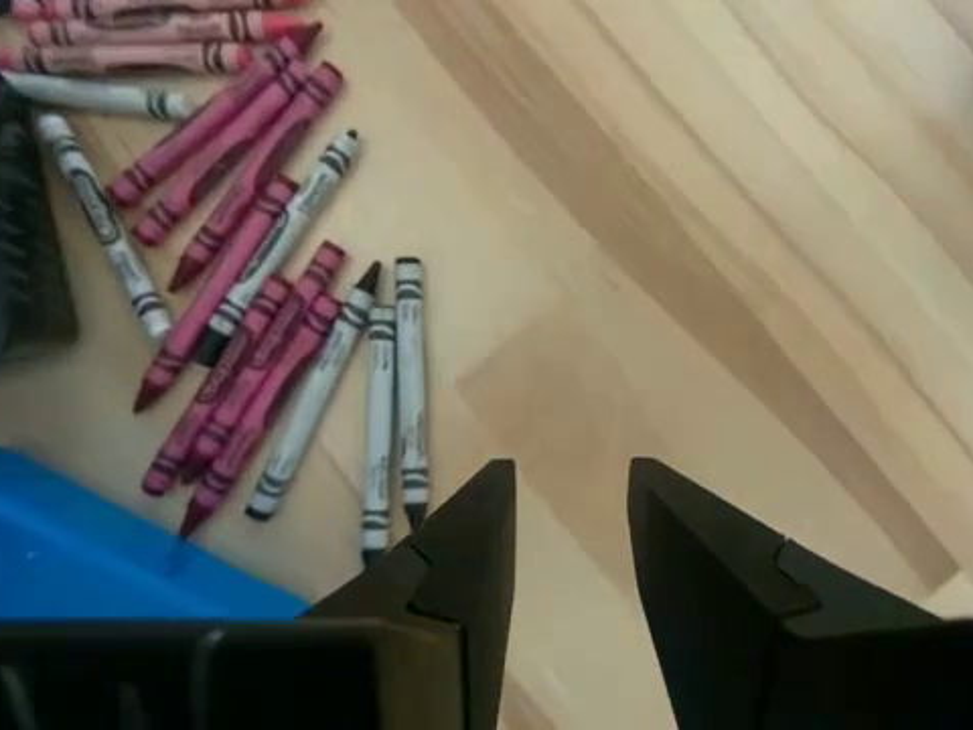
> can u tell if the white-grey crayon at <49, 90> is left or right of gripper
Left, I think.
> Advance the TCP 290 millimetres along its approach direction: would it remain short of the white-grey crayon at <49, 90>? (yes/no)
no
> Along the approach axis only, how far from the fingertips to the grey crayon at <384, 313>?
Estimated 109 millimetres.
> Is the grey crayon at <384, 313> leftward or rightward of the gripper?
The grey crayon at <384, 313>? left.
> Self-check: in my camera frame, up or down to aim at the white-grey crayon at <49, 90>?
Nudge it up.
